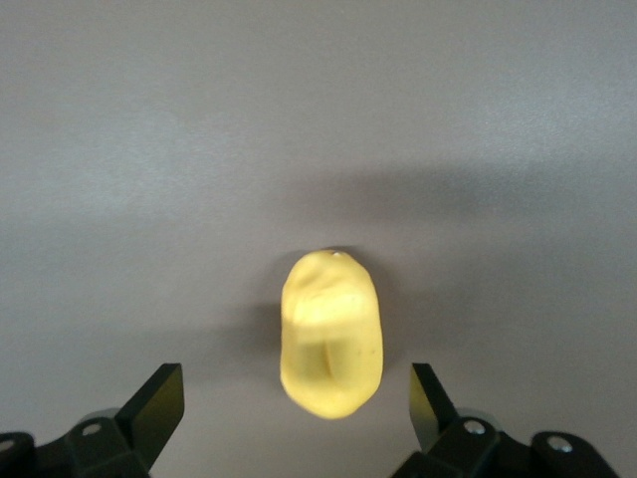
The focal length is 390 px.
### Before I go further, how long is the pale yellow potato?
3.4 inches

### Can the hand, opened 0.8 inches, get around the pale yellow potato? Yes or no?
no

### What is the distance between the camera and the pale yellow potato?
7.4 inches

